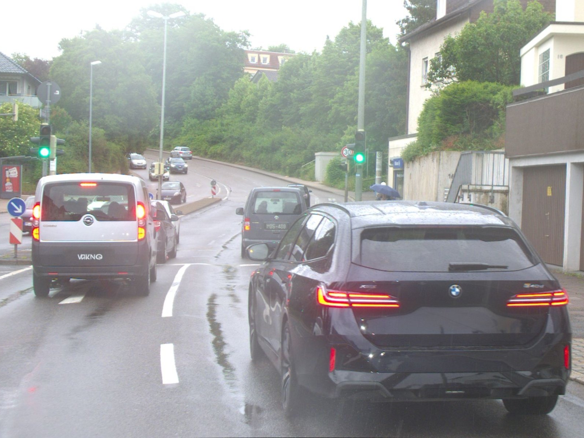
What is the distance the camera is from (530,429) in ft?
25.0

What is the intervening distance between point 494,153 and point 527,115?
131 cm

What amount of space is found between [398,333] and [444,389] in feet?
1.41

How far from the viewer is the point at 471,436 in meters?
7.33

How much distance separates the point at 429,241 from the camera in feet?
24.3

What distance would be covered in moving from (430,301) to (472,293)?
273 mm

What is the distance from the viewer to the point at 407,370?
7393mm

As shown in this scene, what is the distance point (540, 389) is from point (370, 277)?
1210 mm

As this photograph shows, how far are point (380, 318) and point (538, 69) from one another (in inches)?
1218

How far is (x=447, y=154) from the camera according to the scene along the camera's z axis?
35663 millimetres

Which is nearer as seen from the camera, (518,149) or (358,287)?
(358,287)

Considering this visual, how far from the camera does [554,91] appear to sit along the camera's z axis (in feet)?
102

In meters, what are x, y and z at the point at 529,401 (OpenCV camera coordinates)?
(1.41, 1.08, 7.45)

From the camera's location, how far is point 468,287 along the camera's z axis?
7.41 metres

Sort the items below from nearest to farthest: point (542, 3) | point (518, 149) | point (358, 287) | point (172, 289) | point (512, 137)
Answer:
point (358, 287)
point (172, 289)
point (518, 149)
point (512, 137)
point (542, 3)

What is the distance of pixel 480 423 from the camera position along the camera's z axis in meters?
7.35

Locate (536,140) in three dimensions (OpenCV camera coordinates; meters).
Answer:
(5.46, -1.75, 27.98)

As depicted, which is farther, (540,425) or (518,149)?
(518,149)

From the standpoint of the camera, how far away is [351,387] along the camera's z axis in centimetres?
738

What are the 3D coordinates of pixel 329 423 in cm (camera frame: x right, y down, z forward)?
(22, 121, 744)

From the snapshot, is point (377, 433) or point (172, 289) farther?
point (172, 289)

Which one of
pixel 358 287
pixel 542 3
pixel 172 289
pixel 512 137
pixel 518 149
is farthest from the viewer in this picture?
pixel 542 3

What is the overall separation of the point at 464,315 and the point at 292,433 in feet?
4.14
